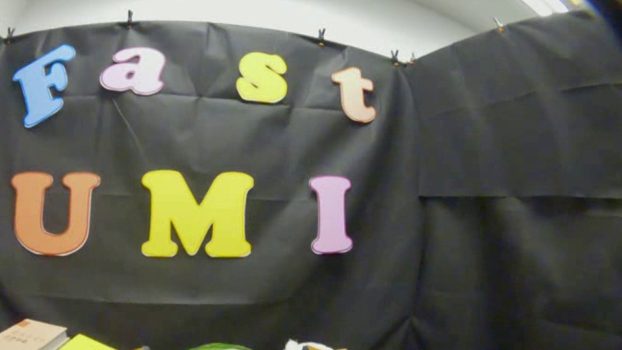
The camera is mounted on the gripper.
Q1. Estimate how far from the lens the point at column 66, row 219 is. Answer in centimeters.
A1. Approx. 70.1 centimeters

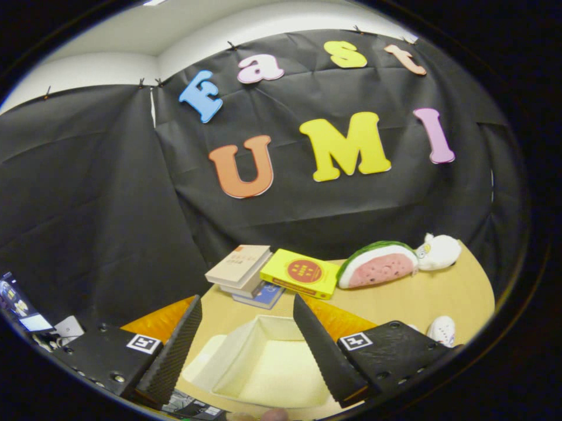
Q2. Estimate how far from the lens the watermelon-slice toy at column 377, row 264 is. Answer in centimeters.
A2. Approx. 54.2 centimeters

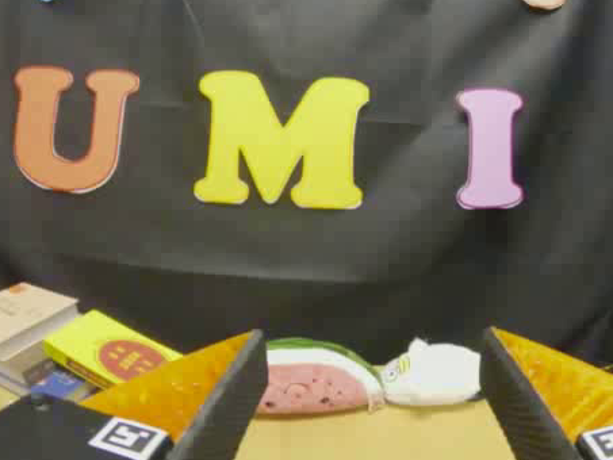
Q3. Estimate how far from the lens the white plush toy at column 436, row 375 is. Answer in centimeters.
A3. Approx. 67.3 centimeters

